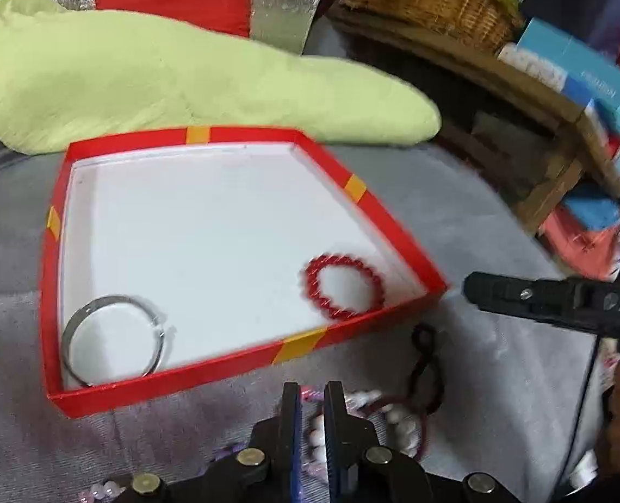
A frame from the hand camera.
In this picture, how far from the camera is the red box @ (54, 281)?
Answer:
About 16.9 cm.
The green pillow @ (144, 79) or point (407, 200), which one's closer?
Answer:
The green pillow @ (144, 79).
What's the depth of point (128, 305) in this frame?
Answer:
About 18.3 cm.
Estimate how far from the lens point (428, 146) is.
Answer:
About 61.0 cm.
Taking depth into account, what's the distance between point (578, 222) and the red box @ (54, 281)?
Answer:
About 131.3 cm.
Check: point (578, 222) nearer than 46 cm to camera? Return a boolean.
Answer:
False
